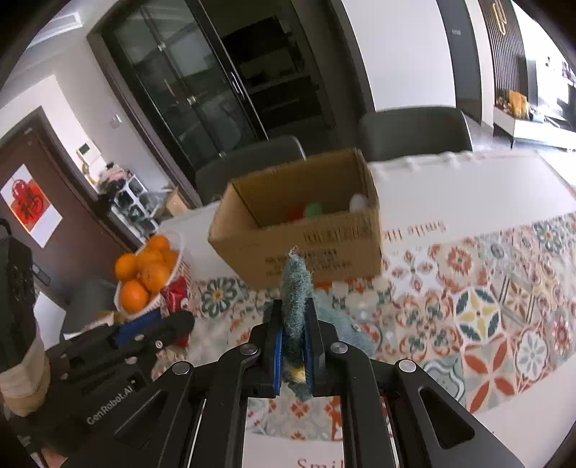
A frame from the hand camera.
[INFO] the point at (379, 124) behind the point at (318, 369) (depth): 45.1 cm
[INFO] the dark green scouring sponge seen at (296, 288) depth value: 10.5 cm
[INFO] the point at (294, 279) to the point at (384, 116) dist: 61.7 cm
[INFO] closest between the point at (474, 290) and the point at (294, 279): the point at (294, 279)
